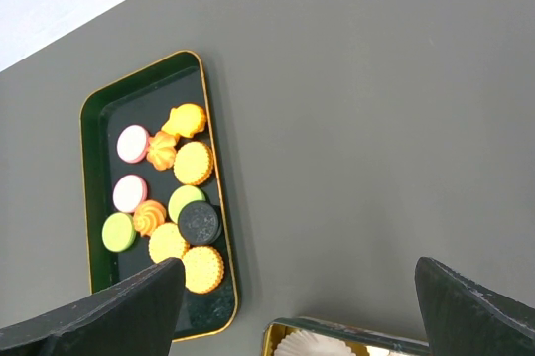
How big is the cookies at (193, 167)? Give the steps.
True size ≈ 4.8 cm
Opposite edges: (193, 141), (193, 184)
Size in pixels = 184 - 141 = 43 px
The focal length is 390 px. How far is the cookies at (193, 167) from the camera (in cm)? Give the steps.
Distance from the camera = focal length × true size / size in pixels = 390 × 4.8 / 43 = 43.5 cm
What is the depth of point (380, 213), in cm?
35.1
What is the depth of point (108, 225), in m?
0.446
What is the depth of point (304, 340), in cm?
33.9
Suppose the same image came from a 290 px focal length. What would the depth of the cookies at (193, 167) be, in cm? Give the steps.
Distance from the camera = focal length × true size / size in pixels = 290 × 4.8 / 43 = 32.4 cm
